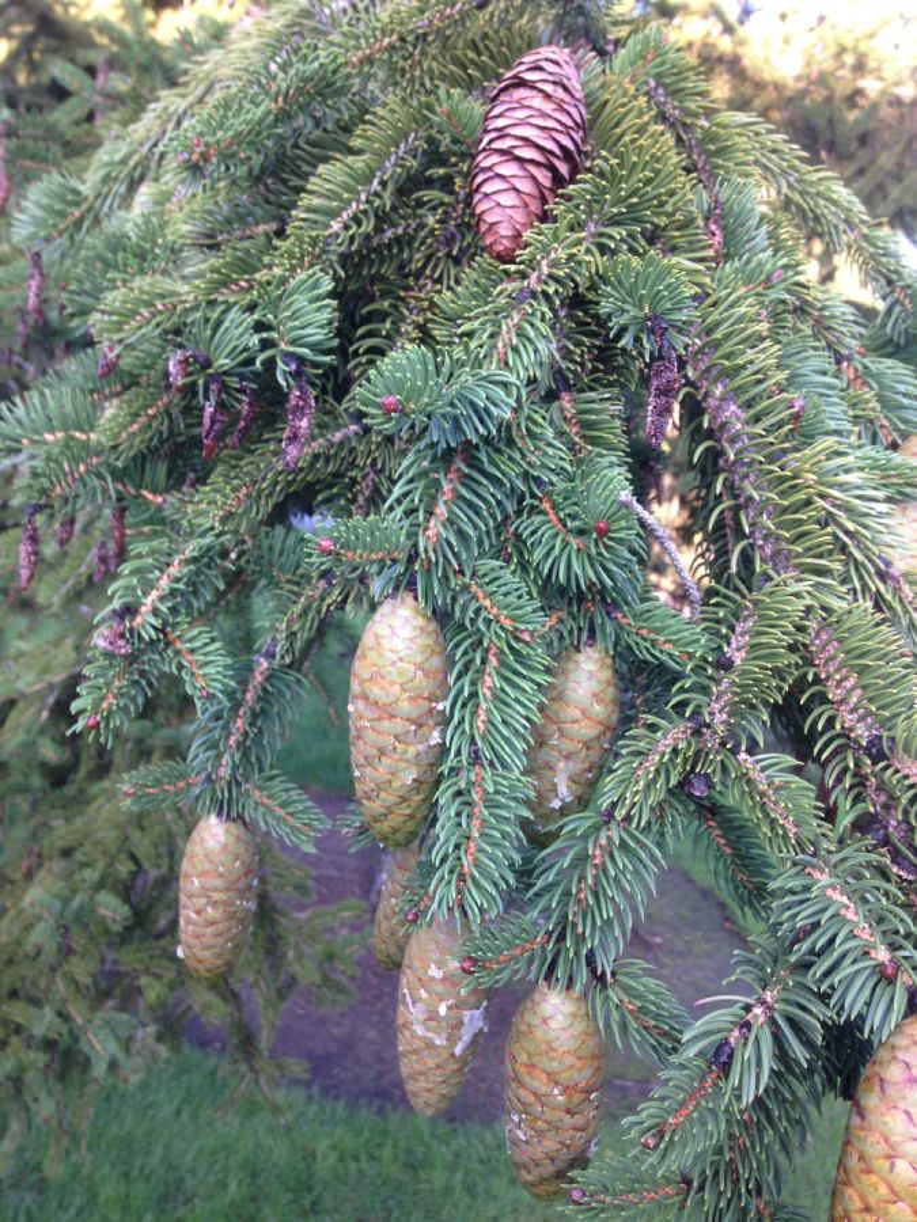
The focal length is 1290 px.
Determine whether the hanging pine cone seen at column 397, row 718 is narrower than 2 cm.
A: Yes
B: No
B: No
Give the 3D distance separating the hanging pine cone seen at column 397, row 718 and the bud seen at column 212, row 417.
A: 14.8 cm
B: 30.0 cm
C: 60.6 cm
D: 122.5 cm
A: 14.8 cm
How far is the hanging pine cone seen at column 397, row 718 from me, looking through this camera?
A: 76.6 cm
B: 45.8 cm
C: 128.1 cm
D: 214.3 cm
B: 45.8 cm
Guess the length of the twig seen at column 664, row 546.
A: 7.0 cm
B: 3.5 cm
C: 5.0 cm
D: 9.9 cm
C: 5.0 cm
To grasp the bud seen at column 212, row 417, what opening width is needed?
0.9 cm.
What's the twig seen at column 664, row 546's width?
0.4 cm.
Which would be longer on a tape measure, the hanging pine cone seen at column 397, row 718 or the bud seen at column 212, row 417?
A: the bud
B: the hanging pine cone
B: the hanging pine cone
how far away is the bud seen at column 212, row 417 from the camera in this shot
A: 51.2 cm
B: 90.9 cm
A: 51.2 cm
